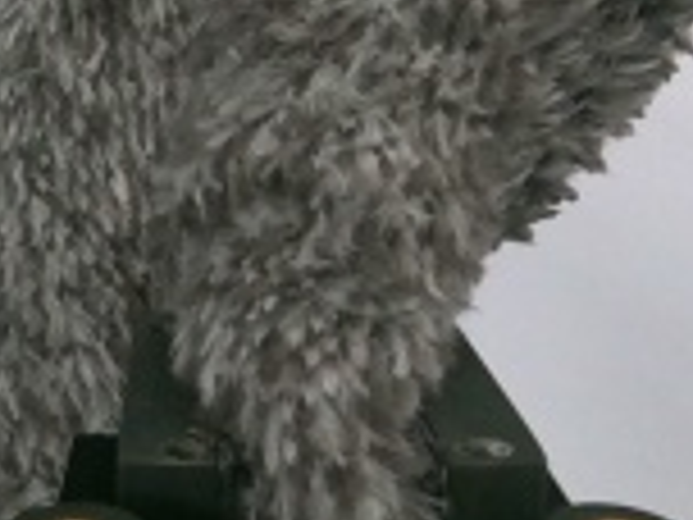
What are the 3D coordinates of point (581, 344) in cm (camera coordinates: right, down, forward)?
(6.6, 2.5, 29.5)

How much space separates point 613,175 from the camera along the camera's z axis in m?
0.325

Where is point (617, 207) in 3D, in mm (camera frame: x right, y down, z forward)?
(81, -15, 319)

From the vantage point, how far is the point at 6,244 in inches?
4.40

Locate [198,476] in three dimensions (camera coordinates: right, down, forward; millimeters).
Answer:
(-12, 17, 76)

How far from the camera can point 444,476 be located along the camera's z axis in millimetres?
78

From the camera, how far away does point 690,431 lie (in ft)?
0.911

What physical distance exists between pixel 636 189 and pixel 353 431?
0.260 meters

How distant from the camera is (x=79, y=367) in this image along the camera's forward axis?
104mm

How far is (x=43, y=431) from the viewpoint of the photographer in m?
0.101

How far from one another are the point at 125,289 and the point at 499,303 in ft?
0.689

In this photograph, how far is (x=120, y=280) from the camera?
0.107 meters

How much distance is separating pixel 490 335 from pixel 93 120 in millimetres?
201

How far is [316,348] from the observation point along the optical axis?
8.3cm

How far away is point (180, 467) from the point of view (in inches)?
2.99
